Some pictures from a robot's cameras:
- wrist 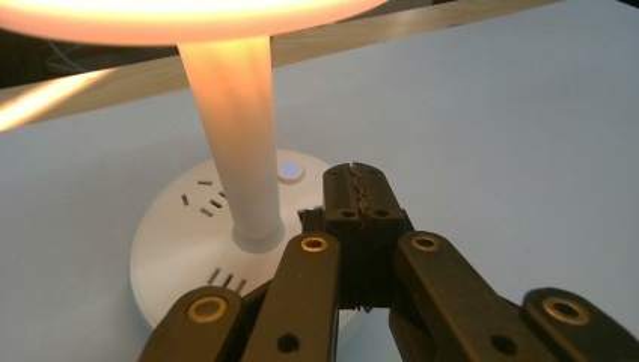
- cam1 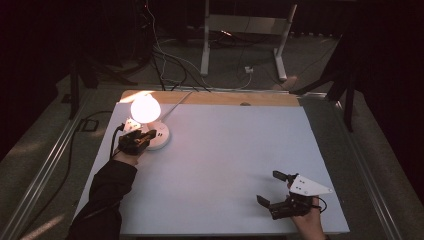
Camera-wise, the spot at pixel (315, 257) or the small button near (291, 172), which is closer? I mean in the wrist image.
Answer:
The spot at pixel (315, 257).
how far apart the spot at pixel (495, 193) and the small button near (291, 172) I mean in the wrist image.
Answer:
Around 13.9 centimeters.
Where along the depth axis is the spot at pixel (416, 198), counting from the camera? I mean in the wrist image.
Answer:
Around 21.2 centimeters.
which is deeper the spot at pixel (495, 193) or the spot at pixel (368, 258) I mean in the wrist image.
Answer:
The spot at pixel (495, 193).
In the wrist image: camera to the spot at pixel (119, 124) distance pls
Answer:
Around 24.3 centimeters.
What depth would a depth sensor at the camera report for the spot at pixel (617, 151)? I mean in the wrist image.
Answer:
Around 25.3 centimeters.
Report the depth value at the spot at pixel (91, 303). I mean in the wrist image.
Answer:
Around 16.0 centimeters.
